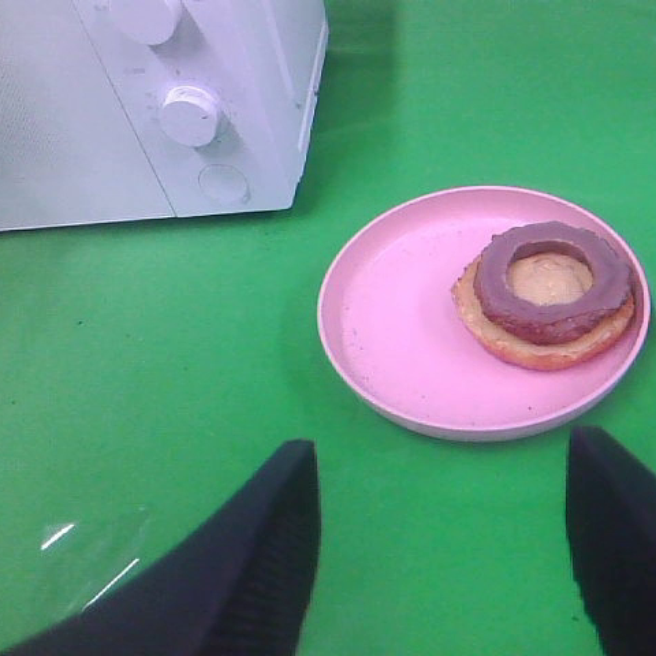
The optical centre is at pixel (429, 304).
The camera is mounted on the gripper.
Q: Determine the vector, in metres, from the camera's origin to the disc, with components along x right, y down, z forward.
A: (0.051, -0.012, 0.437)
